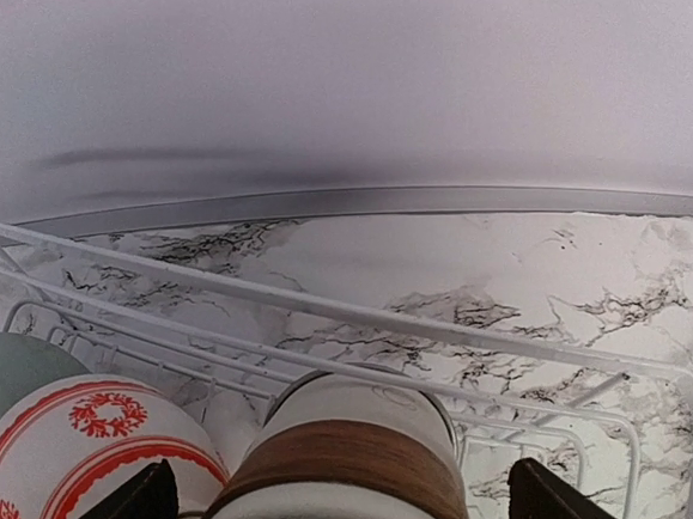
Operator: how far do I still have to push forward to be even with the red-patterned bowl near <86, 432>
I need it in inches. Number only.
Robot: 0.4
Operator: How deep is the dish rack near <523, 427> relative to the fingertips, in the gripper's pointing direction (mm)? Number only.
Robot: 77
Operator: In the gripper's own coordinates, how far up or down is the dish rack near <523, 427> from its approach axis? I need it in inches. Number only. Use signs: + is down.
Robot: 2.4
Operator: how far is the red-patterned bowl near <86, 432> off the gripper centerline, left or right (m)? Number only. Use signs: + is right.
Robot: -0.079
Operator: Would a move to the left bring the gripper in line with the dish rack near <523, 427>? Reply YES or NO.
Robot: NO
